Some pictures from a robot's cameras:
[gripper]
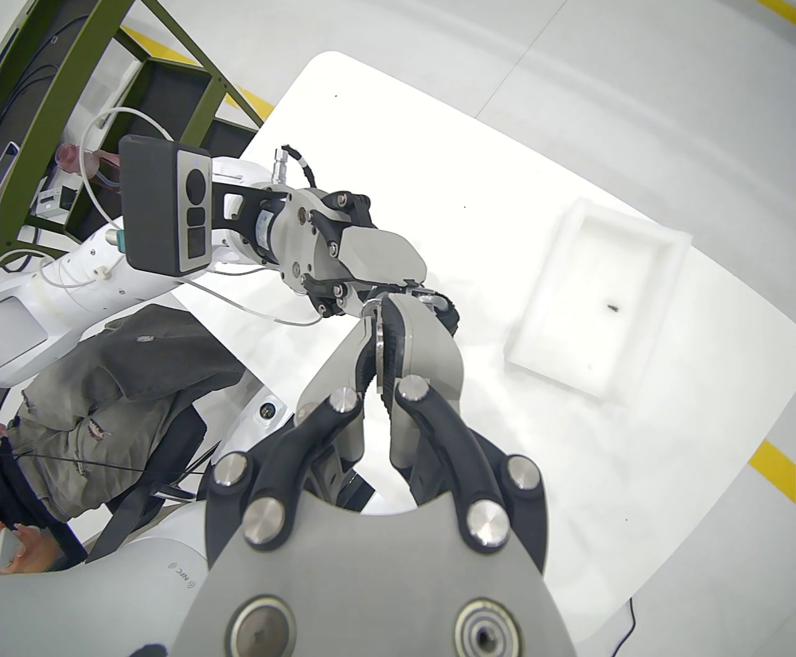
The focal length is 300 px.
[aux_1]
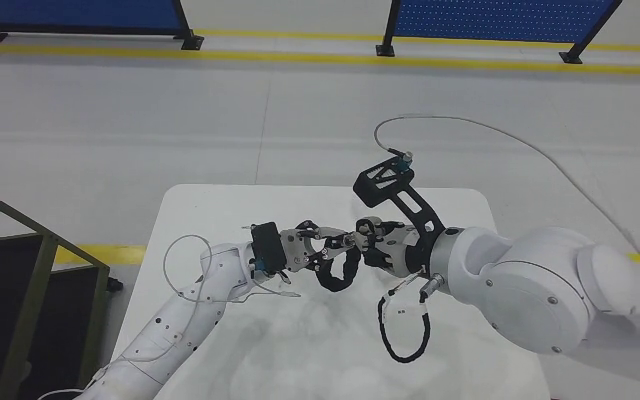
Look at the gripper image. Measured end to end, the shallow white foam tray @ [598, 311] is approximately 26.0 cm.
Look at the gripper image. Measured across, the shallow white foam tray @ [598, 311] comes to 17.4 cm.
